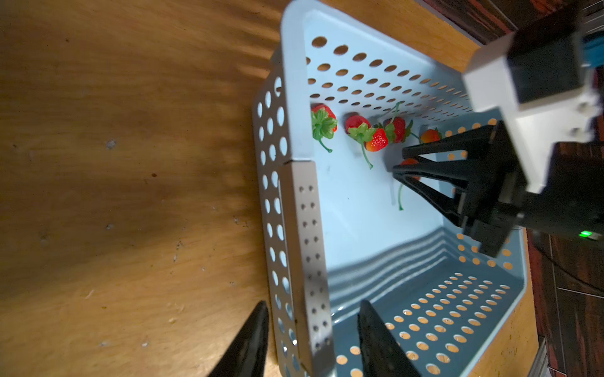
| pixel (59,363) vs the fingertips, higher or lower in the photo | Lower. |
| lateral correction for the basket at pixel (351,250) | Right. |
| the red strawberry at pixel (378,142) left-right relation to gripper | Right. |
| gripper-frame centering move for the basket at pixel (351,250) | Right 0.045 metres; down 0.056 metres. |
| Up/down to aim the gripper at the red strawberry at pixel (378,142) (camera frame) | Up. |
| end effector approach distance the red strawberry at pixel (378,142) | 0.142 metres. |
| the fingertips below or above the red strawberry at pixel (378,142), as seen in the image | Below. |
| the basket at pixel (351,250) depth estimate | 0.206 metres. |
